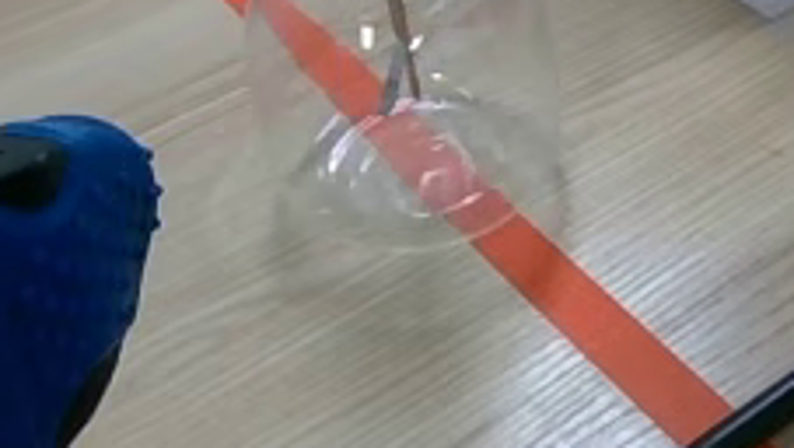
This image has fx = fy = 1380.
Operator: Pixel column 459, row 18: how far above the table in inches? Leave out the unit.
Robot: 3.0
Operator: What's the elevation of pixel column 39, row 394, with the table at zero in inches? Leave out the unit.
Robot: 8.9
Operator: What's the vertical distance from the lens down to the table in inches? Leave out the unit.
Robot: 12.1
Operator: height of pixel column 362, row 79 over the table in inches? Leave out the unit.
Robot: 2.6
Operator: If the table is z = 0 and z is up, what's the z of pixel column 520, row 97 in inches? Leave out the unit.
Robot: 1.7
